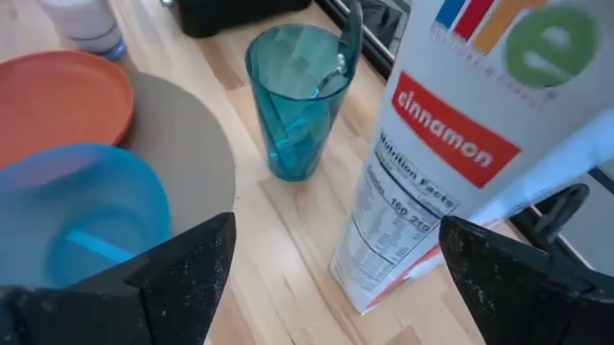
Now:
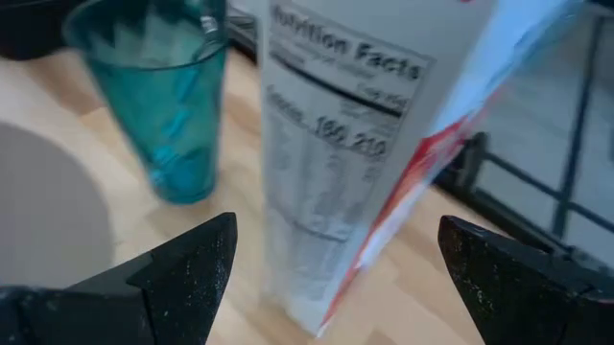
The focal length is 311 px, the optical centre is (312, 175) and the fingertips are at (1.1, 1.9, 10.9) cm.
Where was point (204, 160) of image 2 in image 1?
[312, 154]
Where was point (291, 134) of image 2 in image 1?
[375, 195]
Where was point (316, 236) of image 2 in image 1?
[376, 254]
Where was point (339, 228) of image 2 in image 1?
[392, 256]
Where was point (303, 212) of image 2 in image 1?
[371, 238]
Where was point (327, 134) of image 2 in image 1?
[396, 208]
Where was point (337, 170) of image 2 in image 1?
[397, 227]
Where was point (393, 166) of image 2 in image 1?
[431, 239]
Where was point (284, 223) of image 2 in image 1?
[358, 236]
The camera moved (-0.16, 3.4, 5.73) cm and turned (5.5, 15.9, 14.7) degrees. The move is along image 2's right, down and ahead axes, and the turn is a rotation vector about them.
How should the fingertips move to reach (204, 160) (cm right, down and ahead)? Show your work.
Match in image 1: (312, 154)
Lens distortion: small
Without the rotation = (312, 154) rotated by (-5.5, -15.9, -14.7) degrees = (223, 196)
Disparity in y = 196 - 160 = 36 px
Pixels from centre = 196 - 175 = 21 px
Depth = (focal length * move down - pixels from centre * move ahead) / disparity = (311 * 3.4 - 21 * 5.73) / 36 = (1057.4 - 120.33) / 36 = 937.07 / 36 = 26.0 cm
Right of the camera = (x - centre x) * depth / focal length = (204 - 312) * 26.0 / 311 = -9.0 cm
Down from the camera = (y - centre y) * depth / focal length = (160 - 175) * 26.0 / 311 = -1.3 cm
Offset = (right, down, depth) - fingertips = (-9.0, -1.3, 26.0) - (1.1, 1.9, 10.9) = (-10.1, -3.2, 15.1) cm
Is that point where the fingertips would close? no
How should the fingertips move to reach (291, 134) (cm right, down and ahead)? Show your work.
Match in image 1: (375, 195)
Lens distortion: small
Without the rotation = (375, 195) rotated by (-5.5, -15.9, -14.7) degrees = (296, 219)
Disparity in y = 219 - 134 = 85 px
Pixels from centre = 219 - 175 = 44 px
Depth = (focal length * move down - pixels from centre * move ahead) / disparity = (311 * 3.4 - 44 * 5.73) / 85 = (1057.4 - 252.12) / 85 = 805.28 / 85 = 9.5 cm
Right of the camera = (x - centre x) * depth / focal length = (291 - 312) * 9.5 / 311 = -0.6 cm
Down from the camera = (y - centre y) * depth / focal length = (134 - 175) * 9.5 / 311 = -1.3 cm
Offset = (right, down, depth) - fingertips = (-0.6, -1.3, 9.5) - (1.1, 1.9, 10.9) = (-1.7, -3.2, -1.4) cm
Is that point where the fingertips would close? no
